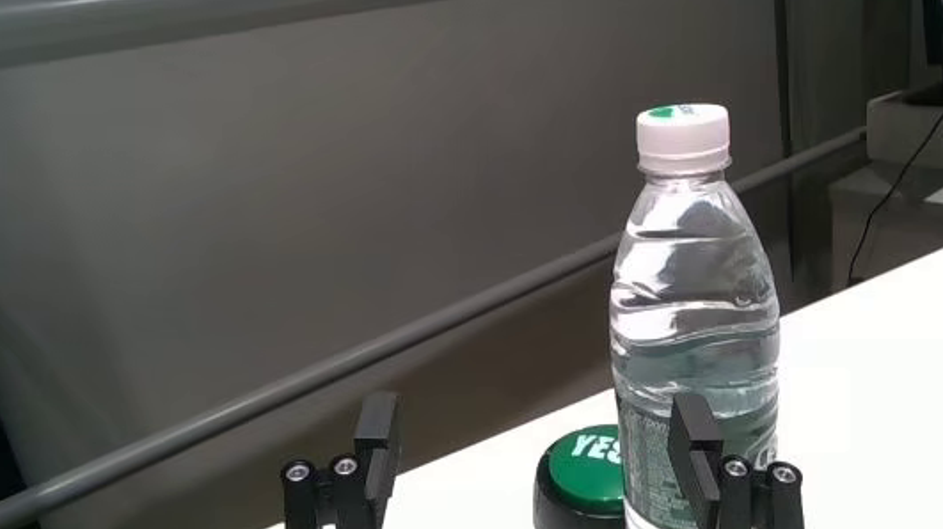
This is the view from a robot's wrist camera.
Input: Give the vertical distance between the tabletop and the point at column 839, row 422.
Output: 0.0 cm
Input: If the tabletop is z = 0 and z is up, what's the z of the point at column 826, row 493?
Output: 0.0 cm
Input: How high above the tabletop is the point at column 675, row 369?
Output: 13.8 cm
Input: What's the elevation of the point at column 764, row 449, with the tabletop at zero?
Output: 9.8 cm
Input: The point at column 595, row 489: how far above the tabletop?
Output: 3.6 cm
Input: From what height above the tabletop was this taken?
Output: 26.9 cm
